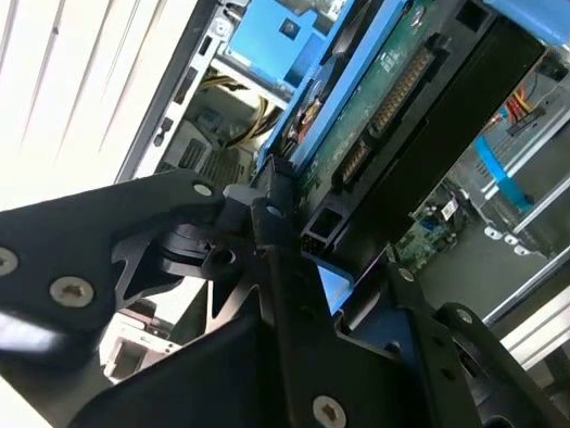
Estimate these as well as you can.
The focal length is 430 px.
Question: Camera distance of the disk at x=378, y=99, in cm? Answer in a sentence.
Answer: The disk at x=378, y=99 appears at a camera distance of 11.2cm.

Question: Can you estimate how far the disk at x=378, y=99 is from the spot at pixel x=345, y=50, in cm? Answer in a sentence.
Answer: The Euclidean distance from the spot at pixel x=345, y=50 to the disk at x=378, y=99 measures 5.6cm.

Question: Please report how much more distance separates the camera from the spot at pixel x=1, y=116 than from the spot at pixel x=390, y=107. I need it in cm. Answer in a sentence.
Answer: Along the optical axis, the spot at pixel x=1, y=116 is offset behind the spot at pixel x=390, y=107 by 36.3cm.

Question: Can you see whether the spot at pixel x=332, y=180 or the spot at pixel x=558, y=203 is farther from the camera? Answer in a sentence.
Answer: Of the spot at pixel x=332, y=180 and the spot at pixel x=558, y=203, the more distant from the viewpoint is the spot at pixel x=558, y=203.

